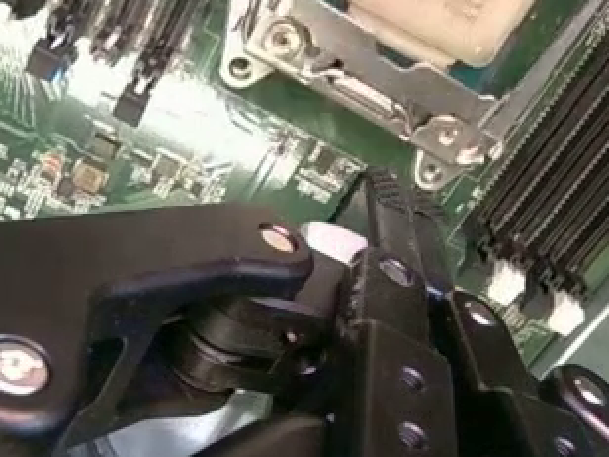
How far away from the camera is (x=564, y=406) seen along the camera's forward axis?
0.371 feet

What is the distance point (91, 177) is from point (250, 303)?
0.363ft

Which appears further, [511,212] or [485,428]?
[511,212]

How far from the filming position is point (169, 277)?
0.094 metres

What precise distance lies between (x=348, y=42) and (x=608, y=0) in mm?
62

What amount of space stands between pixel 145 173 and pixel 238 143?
0.026m

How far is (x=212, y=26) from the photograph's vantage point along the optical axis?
188 millimetres

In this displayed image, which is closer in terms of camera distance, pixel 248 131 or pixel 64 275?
pixel 64 275

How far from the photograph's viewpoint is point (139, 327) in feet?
0.311

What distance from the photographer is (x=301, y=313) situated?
0.113m

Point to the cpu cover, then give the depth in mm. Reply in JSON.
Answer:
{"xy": [347, 62], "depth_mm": 187}

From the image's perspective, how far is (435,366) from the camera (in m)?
0.097

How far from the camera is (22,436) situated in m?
0.066

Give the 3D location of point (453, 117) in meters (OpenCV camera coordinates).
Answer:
(0.037, -0.027, 0.193)

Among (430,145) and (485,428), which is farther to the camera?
(430,145)

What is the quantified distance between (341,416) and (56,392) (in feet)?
0.101

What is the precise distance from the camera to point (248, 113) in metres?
0.199

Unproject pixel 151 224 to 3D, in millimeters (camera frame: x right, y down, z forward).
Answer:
(-20, 0, 103)
